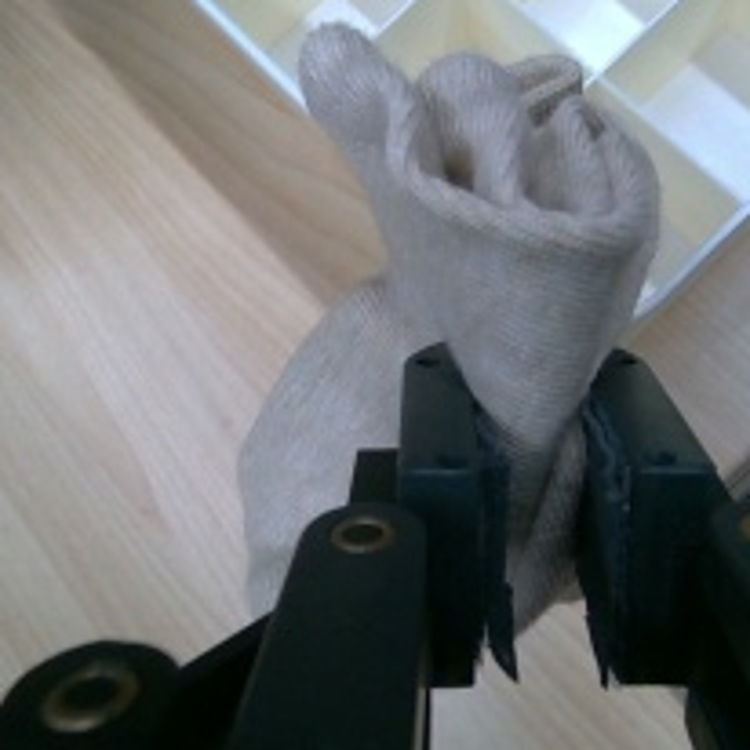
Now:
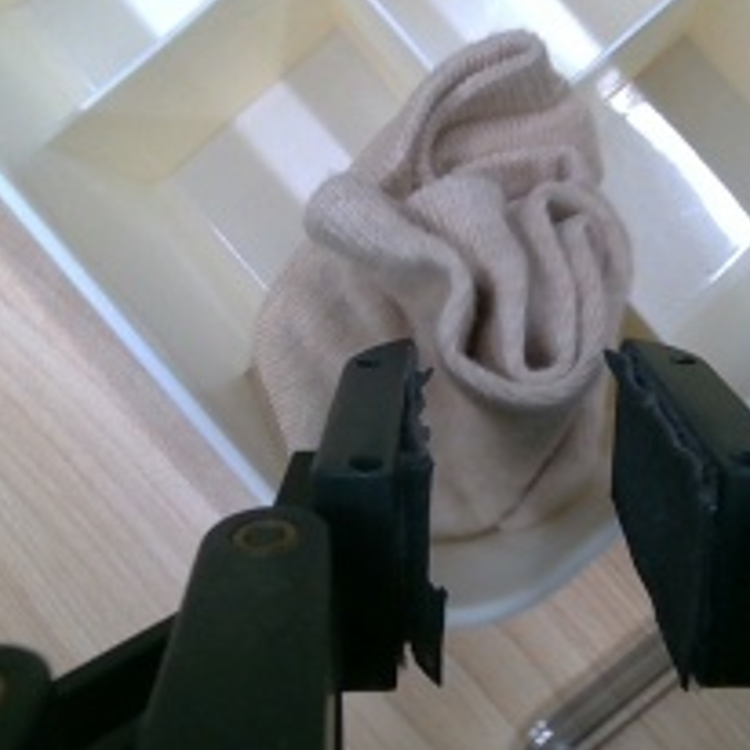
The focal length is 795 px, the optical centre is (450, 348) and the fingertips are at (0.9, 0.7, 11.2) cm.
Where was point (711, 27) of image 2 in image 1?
[742, 14]
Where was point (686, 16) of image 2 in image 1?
[720, 7]
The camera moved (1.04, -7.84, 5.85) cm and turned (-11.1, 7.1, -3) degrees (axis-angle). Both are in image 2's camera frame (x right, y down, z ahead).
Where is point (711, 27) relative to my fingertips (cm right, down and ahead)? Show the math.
Match in image 1: (742, 14)
Lens distortion: small
Corrected for the turn = (742, 14) rotated by (11.1, -7.1, 3) degrees = (681, -152)
Disparity in y = -152 - 27 = -179 px
Pixels from centre = -152 - 348 = -500 px
Depth = (focal length * move down - pixels from centre * move ahead) / disparity = (795 * (-7.84) - (-500) * 5.85) / (-179) = (-6232.8 - (-2925)) / (-179) = -3307.8 / (-179) = 18.5 cm
Right of the camera = (x - centre x) * depth / focal length = (711 - 450) * 18.5 / 795 = 6.1 cm
Down from the camera = (y - centre y) * depth / focal length = (27 - 348) * 18.5 / 795 = -7.5 cm
Offset = (right, down, depth) - fingertips = (6.1, -7.5, 18.5) - (0.9, 0.7, 11.2) = (5.2, -8.2, 7.3) cm
Between the fingers? no
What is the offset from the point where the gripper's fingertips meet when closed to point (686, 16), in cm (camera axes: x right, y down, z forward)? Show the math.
Match in image 1: (720, 7)
Lens distortion: small
Corrected for the turn = (720, 7) rotated by (11.1, -7.1, 3) degrees = (659, -163)
Disparity in y = -163 - 16 = -179 px
Pixels from centre = -163 - 348 = -511 px
Depth = (focal length * move down - pixels from centre * move ahead) / disparity = (795 * (-7.84) - (-511) * 5.85) / (-179) = (-6232.8 - (-2989.35)) / (-179) = -3243.45 / (-179) = 18.1 cm
Right of the camera = (x - centre x) * depth / focal length = (686 - 450) * 18.1 / 795 = 5.4 cm
Down from the camera = (y - centre y) * depth / focal length = (16 - 348) * 18.1 / 795 = -7.6 cm
Offset = (right, down, depth) - fingertips = (5.4, -7.6, 18.1) - (0.9, 0.7, 11.2) = (4.5, -8.3, 6.9) cm
Between the fingers? no
